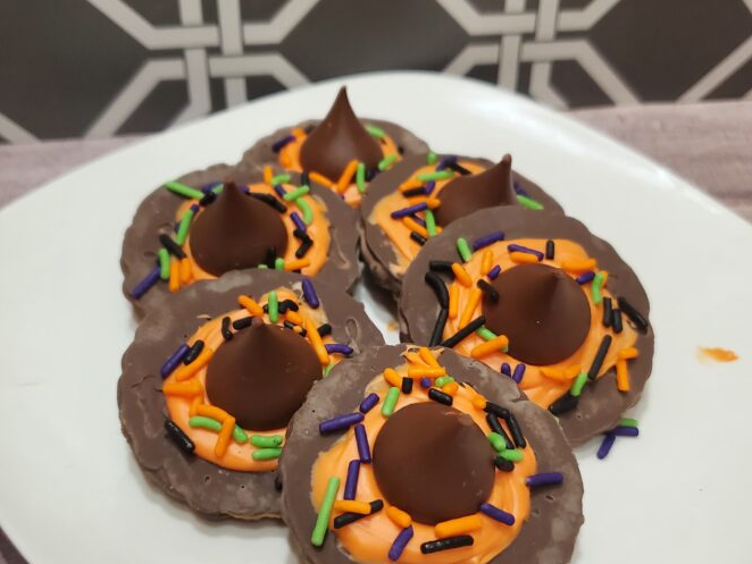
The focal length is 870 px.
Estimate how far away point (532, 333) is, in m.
0.170
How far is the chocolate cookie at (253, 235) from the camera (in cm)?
20.4
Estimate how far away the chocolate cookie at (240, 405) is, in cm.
17.5
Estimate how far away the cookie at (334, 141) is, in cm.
24.6
